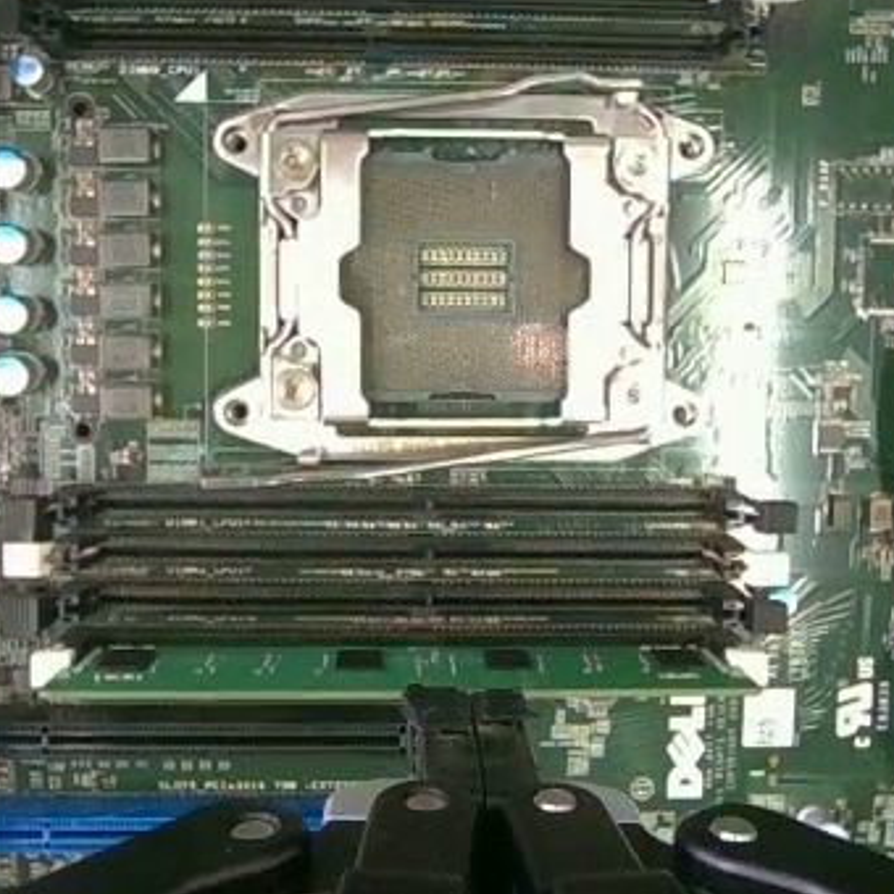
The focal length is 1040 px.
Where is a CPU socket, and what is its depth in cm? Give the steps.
Position in the image: (466, 243)
Edges: (260, 271), (665, 267)
Size in pixels = √((665 − 260)² + (271 − 267)²) = 405 px
True size ≈ 8.4 cm
Depth = focal length × true size ÷ size in pixels = 1040 × 8.4 ÷ 405 = 21.6 cm
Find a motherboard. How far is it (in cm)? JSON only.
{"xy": [379, 264], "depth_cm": 21.4}
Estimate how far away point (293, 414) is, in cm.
21.3
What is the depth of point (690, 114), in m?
0.22
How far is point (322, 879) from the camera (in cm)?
9.8
